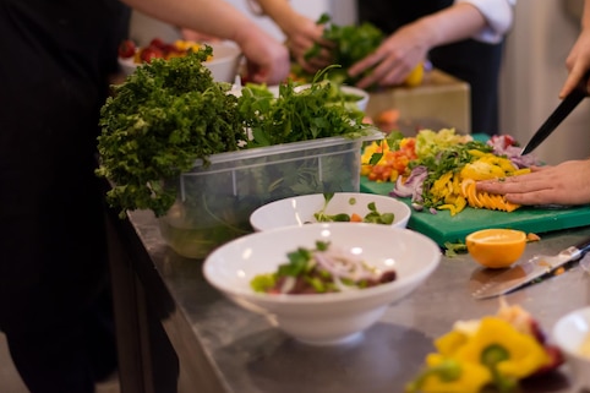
- the clear plastic container @ (x=255, y=186) vs the white ceramic bowl @ (x=323, y=306) nearer camera: white ceramic bowl
- the small paring knife @ (x=550, y=262) depth estimate (feet): 4.9
- the clear plastic container @ (x=255, y=186) → the white ceramic bowl @ (x=323, y=306) length (feet): 1.1
- the plastic container with greens @ (x=222, y=148) depth (feet): 5.1
- the surface at (x=492, y=266) camera distance (feet): 4.9
- depth of the surface at (x=100, y=11) (feet): 7.2
- less depth (the surface at (x=178, y=71) vs the surface at (x=67, y=55)): surface at (x=178, y=71)
